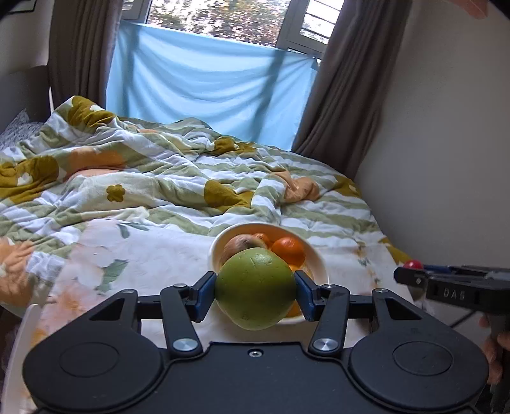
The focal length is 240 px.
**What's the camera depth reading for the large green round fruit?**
120 millimetres.

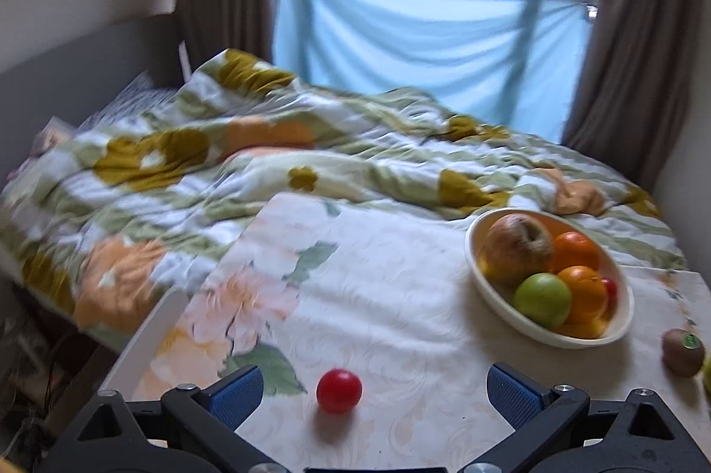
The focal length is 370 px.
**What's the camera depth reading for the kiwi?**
270 millimetres.

